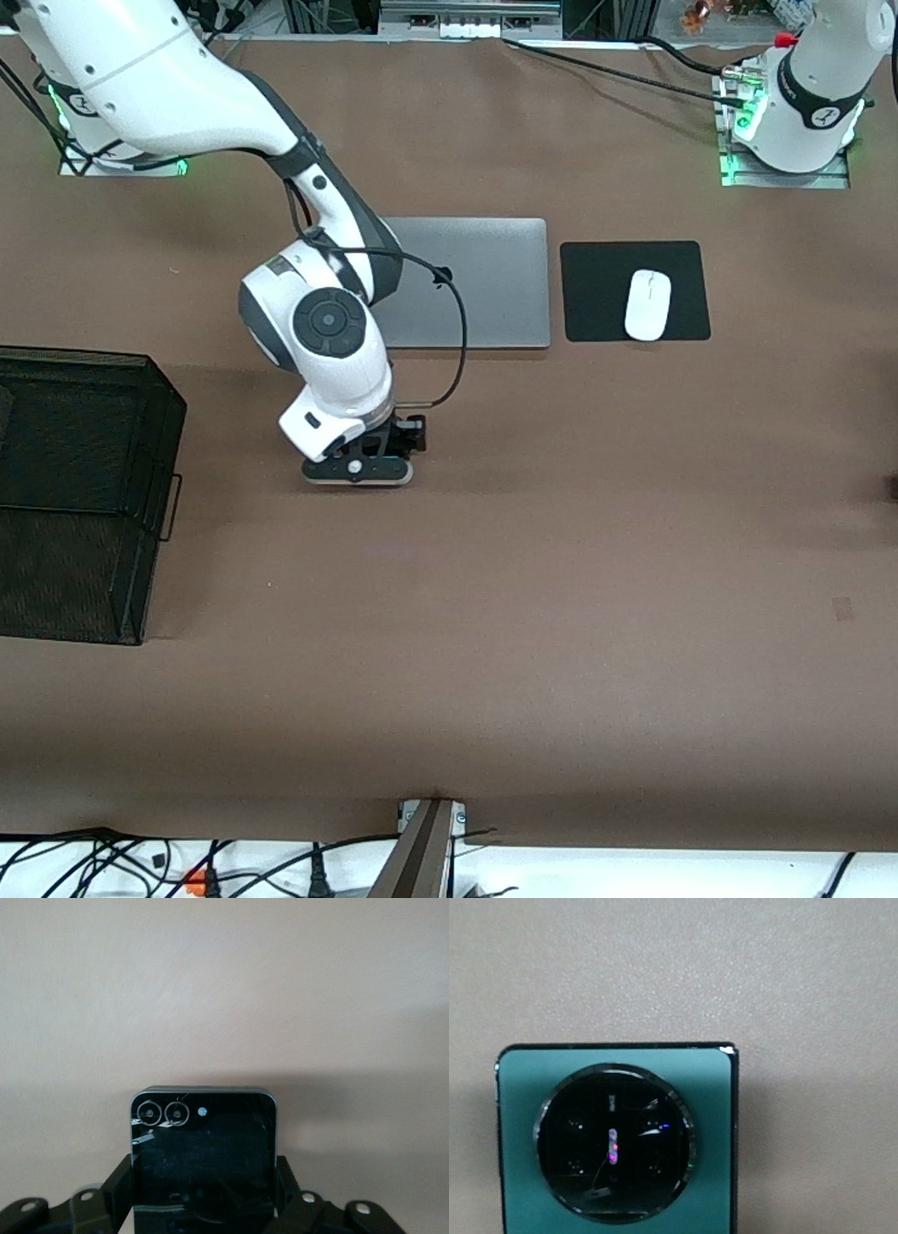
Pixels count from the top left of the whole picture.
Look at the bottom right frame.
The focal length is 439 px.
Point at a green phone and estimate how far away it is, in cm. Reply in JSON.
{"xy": [618, 1209], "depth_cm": 12.6}
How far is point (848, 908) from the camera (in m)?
0.129
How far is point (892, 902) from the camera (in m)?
0.129
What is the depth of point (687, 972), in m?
0.133
